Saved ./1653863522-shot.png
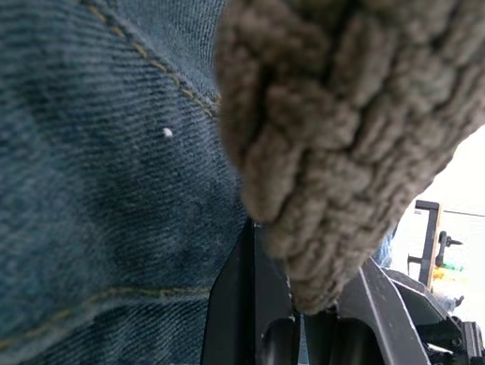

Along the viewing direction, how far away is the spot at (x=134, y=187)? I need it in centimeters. 7.3
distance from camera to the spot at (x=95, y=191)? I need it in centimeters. 6.8
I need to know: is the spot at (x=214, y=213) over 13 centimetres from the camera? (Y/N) N
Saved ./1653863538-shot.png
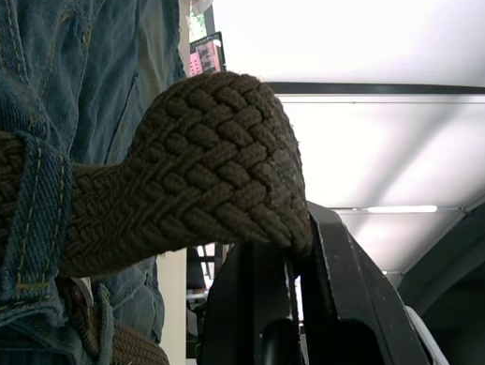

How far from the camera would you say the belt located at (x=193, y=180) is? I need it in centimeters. 6.6
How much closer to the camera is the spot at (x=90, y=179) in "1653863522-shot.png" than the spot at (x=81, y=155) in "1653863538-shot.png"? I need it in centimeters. 14.6
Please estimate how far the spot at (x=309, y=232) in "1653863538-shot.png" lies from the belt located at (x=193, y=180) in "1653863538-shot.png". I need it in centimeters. 2.5
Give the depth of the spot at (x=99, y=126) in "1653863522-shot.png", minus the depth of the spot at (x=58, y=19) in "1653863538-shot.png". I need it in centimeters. -12.0
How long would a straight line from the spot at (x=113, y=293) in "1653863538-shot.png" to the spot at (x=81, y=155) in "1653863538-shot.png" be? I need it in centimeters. 9.9
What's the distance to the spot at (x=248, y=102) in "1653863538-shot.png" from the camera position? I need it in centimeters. 7.1
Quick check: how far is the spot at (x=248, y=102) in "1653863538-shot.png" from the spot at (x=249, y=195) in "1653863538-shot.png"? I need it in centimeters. 1.9
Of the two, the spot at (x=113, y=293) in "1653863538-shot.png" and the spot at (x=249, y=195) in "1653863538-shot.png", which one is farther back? spot at (x=113, y=293) in "1653863538-shot.png"
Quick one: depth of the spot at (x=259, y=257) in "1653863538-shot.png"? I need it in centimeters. 7.0
